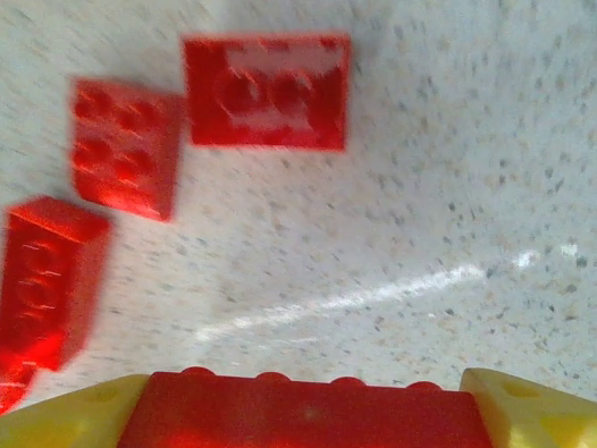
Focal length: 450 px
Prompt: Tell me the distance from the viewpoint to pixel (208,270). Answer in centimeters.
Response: 17.6 cm

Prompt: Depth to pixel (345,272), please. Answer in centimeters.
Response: 16.6 cm

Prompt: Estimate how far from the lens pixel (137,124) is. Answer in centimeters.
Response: 13.9 cm

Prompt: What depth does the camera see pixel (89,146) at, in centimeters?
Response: 14.5 cm

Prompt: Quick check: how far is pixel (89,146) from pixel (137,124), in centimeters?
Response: 2.0 cm

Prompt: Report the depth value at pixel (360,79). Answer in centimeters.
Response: 14.3 cm

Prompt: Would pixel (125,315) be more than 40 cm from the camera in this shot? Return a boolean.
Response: false

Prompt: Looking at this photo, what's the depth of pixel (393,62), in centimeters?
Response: 13.9 cm

